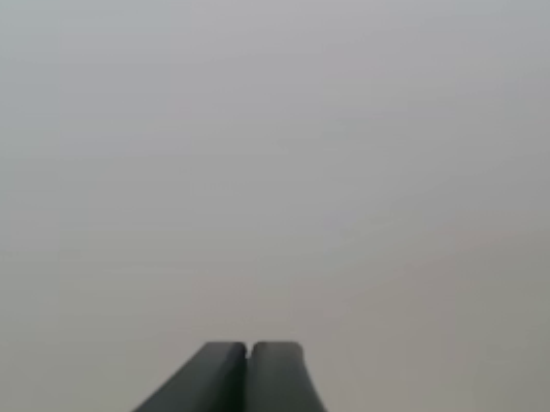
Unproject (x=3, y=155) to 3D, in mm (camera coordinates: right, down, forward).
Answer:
(-189, -36, 574)

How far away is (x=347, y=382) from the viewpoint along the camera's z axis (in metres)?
0.606

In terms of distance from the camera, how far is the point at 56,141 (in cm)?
57.1

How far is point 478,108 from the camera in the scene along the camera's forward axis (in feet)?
1.823

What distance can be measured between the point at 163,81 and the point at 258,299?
17.2 centimetres

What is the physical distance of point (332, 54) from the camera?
1.812ft

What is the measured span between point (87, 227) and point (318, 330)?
7.21 inches

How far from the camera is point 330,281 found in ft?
1.930

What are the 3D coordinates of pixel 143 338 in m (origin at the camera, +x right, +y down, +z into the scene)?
(-0.096, 0.098, 0.604)

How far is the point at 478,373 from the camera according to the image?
60.0 cm

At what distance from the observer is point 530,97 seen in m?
0.552

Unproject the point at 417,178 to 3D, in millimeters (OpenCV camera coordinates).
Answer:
(102, -20, 568)

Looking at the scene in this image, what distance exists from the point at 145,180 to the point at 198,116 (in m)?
0.060

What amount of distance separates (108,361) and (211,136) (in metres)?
0.186

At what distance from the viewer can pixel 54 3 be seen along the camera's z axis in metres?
0.549

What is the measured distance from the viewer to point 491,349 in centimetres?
59.6

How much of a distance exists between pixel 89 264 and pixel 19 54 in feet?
0.510

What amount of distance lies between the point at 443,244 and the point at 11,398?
1.121 ft
